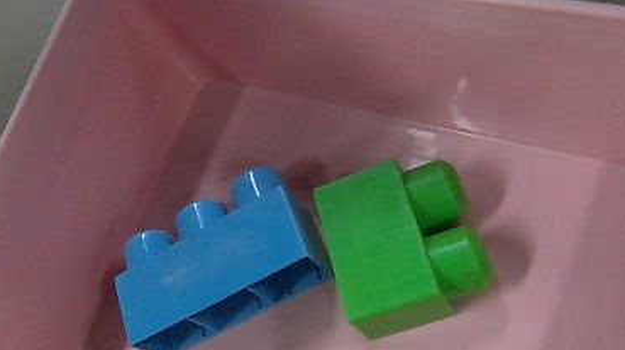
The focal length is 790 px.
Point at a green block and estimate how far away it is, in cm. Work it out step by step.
Location: (405, 261)
Edge pixels: (375, 166), (429, 320)
Apparent span = √((429 − 375)² + (320 − 166)²) = 163 px
True span ≈ 6.8 cm
Depth = focal length × true span / apparent span = 790 × 6.8 / 163 = 33.0 cm
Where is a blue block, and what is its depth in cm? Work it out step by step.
Location: (236, 262)
Edge pixels: (120, 308), (308, 215)
Apparent span = √((308 − 120)² + (308 − 215)²) = 210 px
True span ≈ 9.9 cm
Depth = focal length × true span / apparent span = 790 × 9.9 / 210 = 37.2 cm
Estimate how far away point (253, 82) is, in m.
0.414
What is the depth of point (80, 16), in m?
0.365
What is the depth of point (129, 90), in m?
0.401
